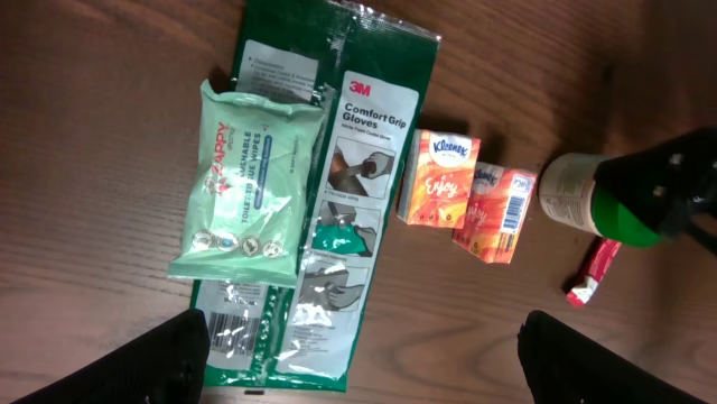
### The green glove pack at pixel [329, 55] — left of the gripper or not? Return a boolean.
true

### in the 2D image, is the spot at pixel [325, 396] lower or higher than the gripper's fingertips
lower

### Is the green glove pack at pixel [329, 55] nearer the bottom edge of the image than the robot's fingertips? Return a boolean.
false

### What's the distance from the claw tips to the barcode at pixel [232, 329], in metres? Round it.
0.21 metres

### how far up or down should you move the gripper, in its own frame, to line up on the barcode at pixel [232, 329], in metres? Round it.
down by 0.13 metres

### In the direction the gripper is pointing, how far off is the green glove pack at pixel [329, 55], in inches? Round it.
8 inches

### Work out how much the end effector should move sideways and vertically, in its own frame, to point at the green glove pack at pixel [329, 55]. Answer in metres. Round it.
left by 0.02 metres; up by 0.05 metres

